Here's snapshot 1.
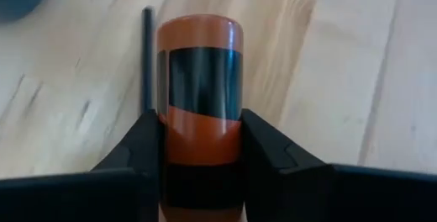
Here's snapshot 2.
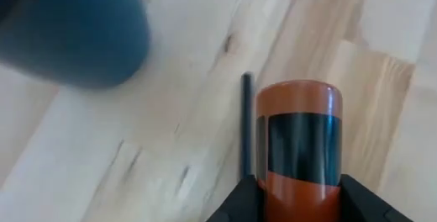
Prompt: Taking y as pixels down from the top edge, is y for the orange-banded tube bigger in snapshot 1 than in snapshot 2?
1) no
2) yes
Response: 1)

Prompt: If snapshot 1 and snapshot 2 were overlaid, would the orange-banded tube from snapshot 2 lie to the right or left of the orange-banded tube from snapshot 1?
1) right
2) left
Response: 1)

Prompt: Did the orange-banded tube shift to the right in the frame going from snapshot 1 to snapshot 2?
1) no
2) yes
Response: 2)

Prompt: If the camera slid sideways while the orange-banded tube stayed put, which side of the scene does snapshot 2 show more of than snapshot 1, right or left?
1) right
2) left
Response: 2)

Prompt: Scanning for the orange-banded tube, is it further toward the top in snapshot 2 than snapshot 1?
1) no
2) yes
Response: 1)

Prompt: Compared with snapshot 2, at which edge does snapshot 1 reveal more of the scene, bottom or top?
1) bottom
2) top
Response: 1)

